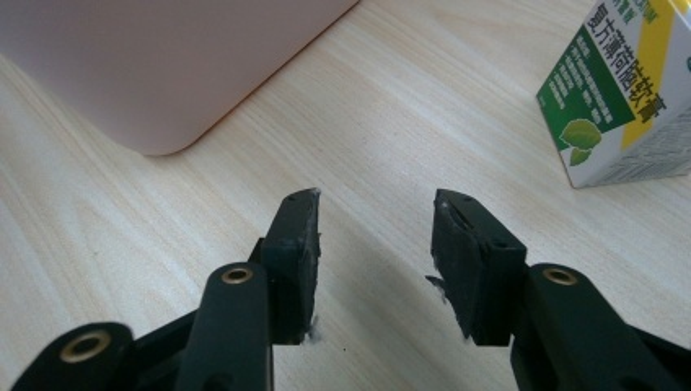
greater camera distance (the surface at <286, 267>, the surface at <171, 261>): The surface at <171, 261>.
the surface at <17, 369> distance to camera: 12cm.
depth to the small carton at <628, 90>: 10cm.
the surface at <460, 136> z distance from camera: 15cm.
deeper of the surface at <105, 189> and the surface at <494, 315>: The surface at <105, 189>.
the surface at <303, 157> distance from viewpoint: 15cm.
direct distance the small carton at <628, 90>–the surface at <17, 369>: 21cm.
